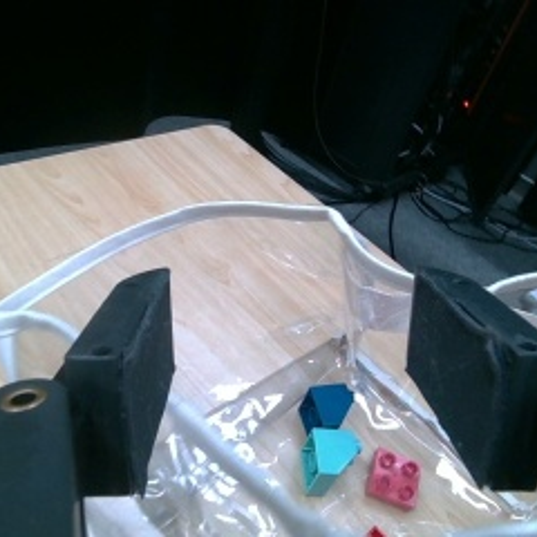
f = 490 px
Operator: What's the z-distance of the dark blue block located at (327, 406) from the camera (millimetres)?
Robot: 335mm
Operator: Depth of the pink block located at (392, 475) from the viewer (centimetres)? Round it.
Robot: 33cm
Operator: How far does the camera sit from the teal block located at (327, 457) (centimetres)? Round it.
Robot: 31cm
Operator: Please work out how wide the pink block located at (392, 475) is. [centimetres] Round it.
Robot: 3cm
